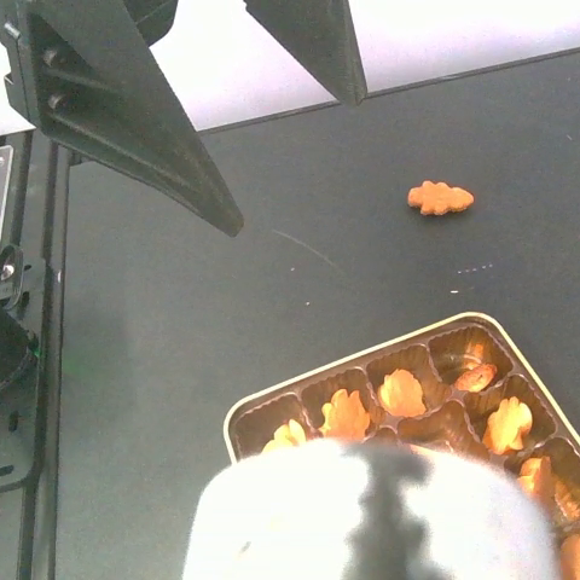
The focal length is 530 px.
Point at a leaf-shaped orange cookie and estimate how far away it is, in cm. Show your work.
Pixel: (347, 419)
Endpoints: (321, 410), (369, 418)
Size in pixels = sqrt((369 - 321)^2 + (418 - 410)^2) = 49 px
Actual size ≈ 3.1 cm
Distance = focal length * actual size / size in pixels = 530 * 3.1 / 49 = 33.5 cm
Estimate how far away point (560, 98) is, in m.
0.554
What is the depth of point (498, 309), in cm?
40.0
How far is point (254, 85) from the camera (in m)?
0.603
